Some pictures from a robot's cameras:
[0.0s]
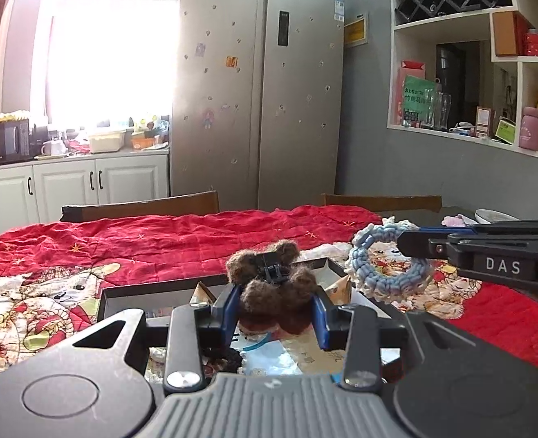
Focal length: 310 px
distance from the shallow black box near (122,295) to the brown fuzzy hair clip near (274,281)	27 cm.
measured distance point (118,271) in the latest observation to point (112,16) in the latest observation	220 cm.
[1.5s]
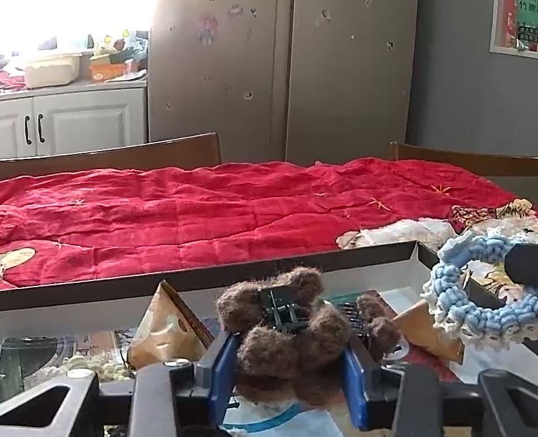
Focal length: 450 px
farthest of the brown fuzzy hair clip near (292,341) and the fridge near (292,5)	The fridge.
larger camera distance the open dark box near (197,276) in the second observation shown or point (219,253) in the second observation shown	Point (219,253) in the second observation shown.
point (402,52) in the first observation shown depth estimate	124 cm.
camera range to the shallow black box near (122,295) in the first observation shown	34 cm.
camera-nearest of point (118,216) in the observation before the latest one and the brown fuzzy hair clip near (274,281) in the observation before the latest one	The brown fuzzy hair clip near (274,281) in the observation before the latest one.
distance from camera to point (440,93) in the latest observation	145 cm.
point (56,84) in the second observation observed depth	161 cm.
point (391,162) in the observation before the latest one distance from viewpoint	137 cm.
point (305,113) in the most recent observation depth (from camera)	146 cm.
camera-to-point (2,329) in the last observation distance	24 cm.
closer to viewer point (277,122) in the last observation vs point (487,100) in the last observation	Point (487,100) in the last observation.
